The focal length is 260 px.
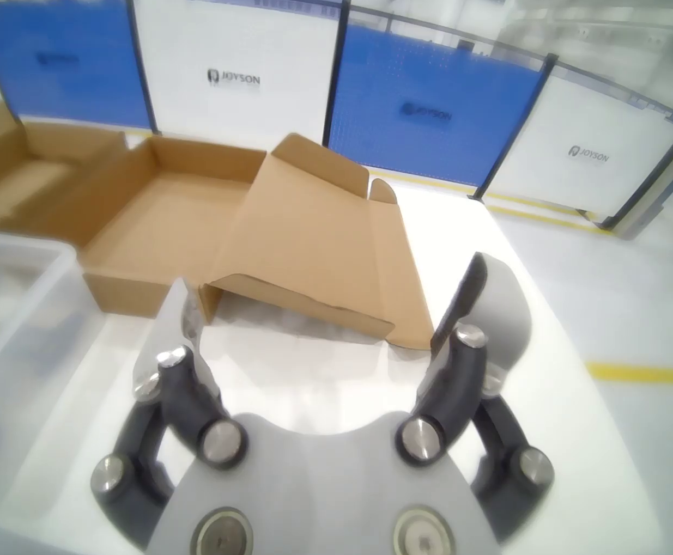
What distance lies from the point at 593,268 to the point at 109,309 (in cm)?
301.7

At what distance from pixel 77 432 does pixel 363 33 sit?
2.35 meters

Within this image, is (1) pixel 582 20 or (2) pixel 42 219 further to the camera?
(1) pixel 582 20

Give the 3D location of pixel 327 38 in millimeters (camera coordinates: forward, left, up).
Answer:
(1678, 65, 1666)

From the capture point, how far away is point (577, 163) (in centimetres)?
228.2

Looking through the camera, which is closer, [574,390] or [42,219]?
[42,219]

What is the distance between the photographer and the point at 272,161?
0.44 metres

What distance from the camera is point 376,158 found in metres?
2.29

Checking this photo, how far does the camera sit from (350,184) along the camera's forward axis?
495 millimetres

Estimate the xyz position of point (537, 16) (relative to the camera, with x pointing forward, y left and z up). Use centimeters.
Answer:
(156.1, -138.8, 179.3)

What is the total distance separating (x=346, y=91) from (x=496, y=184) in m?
1.66

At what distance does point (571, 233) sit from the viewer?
243.5cm

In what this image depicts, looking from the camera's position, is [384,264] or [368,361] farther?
[384,264]

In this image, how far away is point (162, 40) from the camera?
166.6 centimetres

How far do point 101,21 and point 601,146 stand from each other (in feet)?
13.69

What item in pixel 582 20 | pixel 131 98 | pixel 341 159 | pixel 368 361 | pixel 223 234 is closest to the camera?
pixel 368 361

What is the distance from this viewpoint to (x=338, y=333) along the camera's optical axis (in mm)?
312

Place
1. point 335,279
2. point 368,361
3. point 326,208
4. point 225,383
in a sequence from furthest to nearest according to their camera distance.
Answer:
point 326,208 > point 335,279 > point 368,361 > point 225,383

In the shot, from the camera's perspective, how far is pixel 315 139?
7.143 ft

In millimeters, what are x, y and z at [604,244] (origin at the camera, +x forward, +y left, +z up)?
(2434, -2612, 311)

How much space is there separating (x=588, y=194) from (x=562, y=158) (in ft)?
2.01

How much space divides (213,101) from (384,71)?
135.8 centimetres

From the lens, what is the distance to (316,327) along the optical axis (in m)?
0.31
